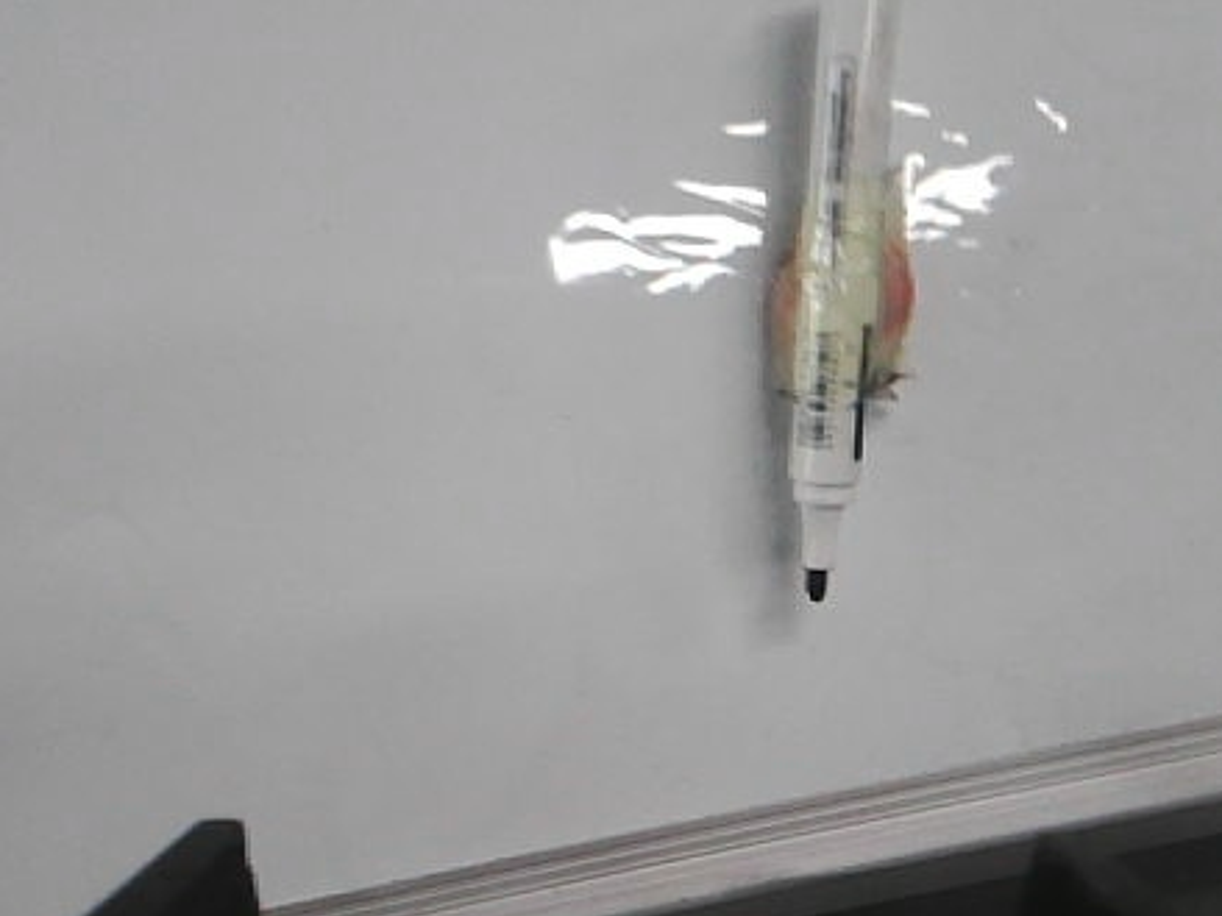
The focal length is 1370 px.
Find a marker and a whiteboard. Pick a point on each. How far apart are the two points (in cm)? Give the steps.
Marker: pixel (844, 226), depth ≈ 26.6 cm
Whiteboard: pixel (263, 416), depth ≈ 28.4 cm
Difference across the image ≈ 12.3 cm
Depth difference = 28.4 - 26.6 = 1.8 cm
Total distance = √(difference across the image² + depth difference²) = √(12.3² + 1.8²) = 12.4 cm
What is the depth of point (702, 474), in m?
0.30
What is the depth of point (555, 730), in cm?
30.1
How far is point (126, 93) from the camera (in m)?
0.27
